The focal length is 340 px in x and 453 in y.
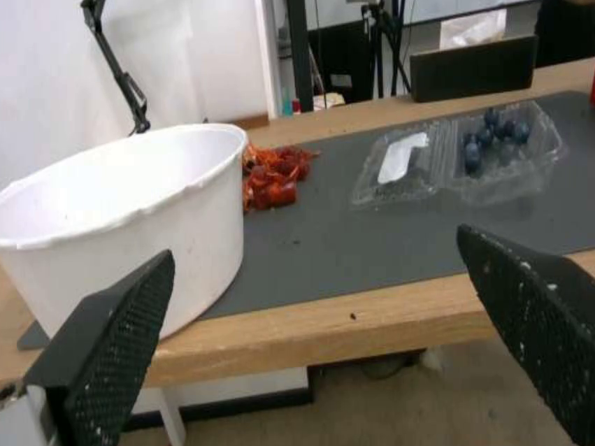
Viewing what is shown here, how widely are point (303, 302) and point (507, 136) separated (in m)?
0.341

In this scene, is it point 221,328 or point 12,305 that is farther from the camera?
point 12,305

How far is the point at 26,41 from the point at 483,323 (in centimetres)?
102.5

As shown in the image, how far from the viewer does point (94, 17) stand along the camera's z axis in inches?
27.05

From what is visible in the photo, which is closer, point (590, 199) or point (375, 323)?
point (375, 323)

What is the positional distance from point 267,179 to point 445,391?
0.982 m

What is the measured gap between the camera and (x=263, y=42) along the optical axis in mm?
798

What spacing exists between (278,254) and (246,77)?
1.797 ft

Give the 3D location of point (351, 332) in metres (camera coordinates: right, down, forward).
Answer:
(0.039, 0.060, 0.251)

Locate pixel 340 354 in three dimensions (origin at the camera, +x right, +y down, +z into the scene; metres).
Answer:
(0.032, 0.074, 0.257)

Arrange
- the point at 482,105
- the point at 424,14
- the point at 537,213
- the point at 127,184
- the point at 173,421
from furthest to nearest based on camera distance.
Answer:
the point at 424,14
the point at 173,421
the point at 482,105
the point at 127,184
the point at 537,213

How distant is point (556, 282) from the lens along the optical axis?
0.280 feet

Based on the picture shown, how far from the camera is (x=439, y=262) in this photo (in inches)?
11.56

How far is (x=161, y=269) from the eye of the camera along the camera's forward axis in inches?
4.13

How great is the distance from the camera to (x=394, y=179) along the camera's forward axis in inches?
15.17

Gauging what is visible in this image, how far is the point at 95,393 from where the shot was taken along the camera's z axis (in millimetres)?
69

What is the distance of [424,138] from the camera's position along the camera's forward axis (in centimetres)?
45.4
